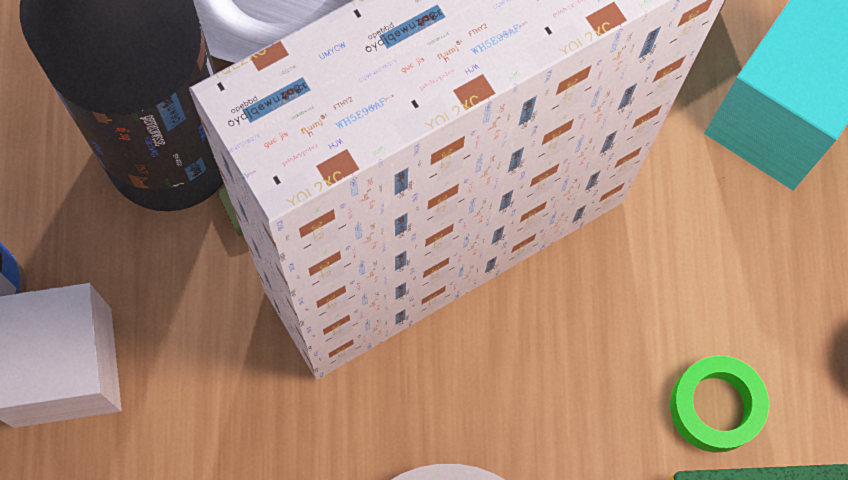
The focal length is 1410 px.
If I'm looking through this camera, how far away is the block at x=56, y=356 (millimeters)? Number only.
716
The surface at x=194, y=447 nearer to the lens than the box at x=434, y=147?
Nope.
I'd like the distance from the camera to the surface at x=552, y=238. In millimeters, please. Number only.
784
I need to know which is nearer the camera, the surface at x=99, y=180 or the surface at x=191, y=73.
surface at x=191, y=73
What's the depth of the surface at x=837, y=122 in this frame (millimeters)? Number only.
729
